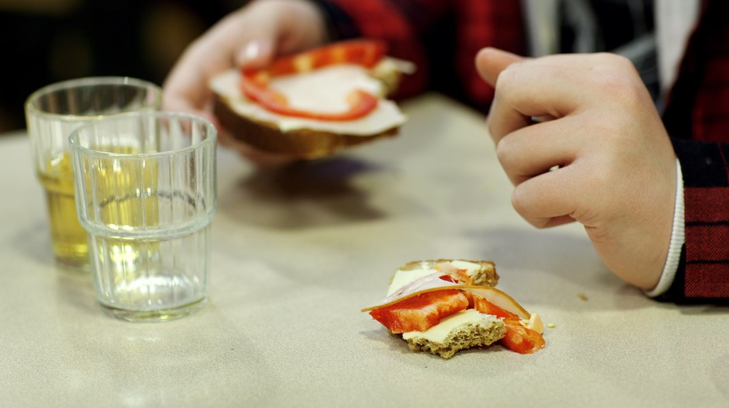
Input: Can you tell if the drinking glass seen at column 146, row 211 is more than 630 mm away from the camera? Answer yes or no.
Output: no
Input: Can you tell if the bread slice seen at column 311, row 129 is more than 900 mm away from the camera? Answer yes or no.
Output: no
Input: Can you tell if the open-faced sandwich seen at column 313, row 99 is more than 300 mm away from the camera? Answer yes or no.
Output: yes
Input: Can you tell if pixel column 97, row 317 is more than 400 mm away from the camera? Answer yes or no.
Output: yes
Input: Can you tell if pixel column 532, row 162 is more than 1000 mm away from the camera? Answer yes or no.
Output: no
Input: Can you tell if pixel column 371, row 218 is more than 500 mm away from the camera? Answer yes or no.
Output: yes
